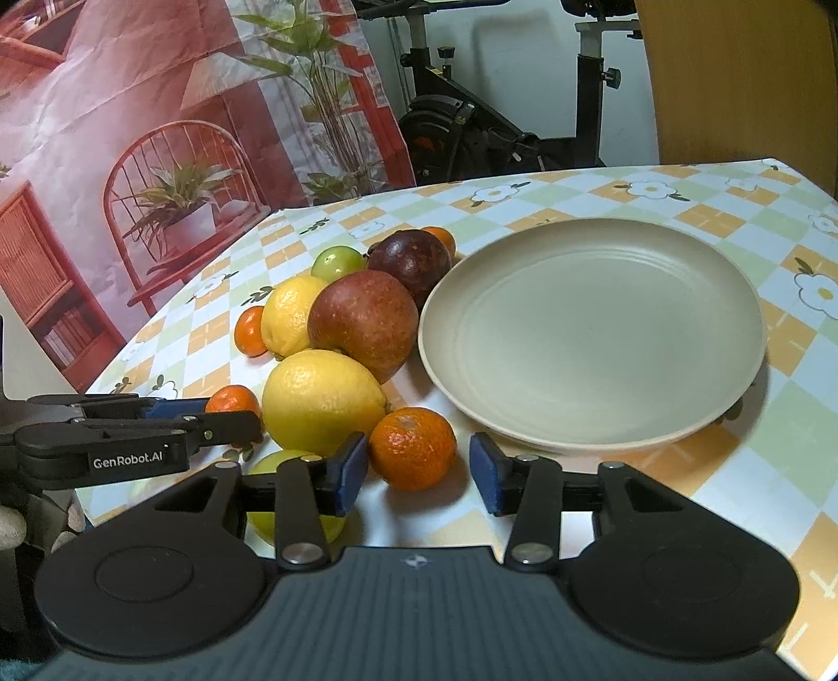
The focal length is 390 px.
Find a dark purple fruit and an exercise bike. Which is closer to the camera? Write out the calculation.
Dark purple fruit: at (414, 256), depth ≈ 24.3 cm
Exercise bike: at (455, 135), depth ≈ 109.3 cm
Comparison: 24.3 < 109.3
Closer to the camera: dark purple fruit
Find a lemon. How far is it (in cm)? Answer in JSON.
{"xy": [318, 396], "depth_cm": 17.1}
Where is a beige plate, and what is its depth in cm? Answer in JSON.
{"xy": [577, 334], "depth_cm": 21.1}
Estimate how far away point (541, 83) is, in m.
1.050
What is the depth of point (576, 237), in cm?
26.2
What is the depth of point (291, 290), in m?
0.253
